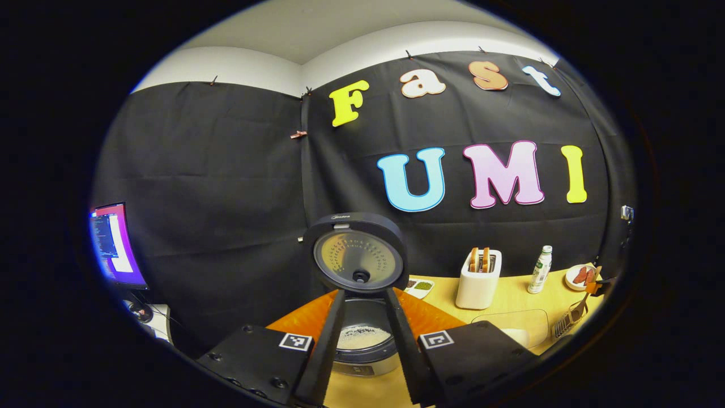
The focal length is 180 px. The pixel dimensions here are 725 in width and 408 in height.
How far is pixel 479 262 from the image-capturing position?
0.487 meters

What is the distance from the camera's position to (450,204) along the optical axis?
73.2 centimetres

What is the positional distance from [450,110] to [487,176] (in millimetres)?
394

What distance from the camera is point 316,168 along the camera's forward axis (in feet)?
3.632

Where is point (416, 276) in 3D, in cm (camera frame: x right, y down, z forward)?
(26.5, 39.2, 80.3)

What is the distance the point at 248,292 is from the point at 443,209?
1.062 meters

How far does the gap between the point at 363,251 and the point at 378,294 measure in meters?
0.163

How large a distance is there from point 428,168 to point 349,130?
1.701ft

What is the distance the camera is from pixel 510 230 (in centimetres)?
58.6

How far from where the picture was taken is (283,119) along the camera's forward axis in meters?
1.011

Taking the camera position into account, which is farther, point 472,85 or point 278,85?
point 278,85

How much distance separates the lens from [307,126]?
112.4 centimetres

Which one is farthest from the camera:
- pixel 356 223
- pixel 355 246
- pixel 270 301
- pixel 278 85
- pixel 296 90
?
pixel 296 90

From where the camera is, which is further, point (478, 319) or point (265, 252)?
point (265, 252)

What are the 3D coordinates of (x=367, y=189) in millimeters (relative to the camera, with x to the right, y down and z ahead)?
(27, -98, 944)

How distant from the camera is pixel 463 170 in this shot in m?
0.687

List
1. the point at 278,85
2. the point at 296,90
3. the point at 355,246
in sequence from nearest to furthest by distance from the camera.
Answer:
1. the point at 355,246
2. the point at 278,85
3. the point at 296,90

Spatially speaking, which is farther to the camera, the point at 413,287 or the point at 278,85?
the point at 278,85

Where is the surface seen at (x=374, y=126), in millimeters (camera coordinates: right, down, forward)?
(67, -483, 883)

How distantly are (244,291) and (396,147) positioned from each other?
113.0cm

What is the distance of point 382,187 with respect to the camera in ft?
2.929

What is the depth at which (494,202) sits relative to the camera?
621mm

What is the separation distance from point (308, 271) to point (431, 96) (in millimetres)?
1343
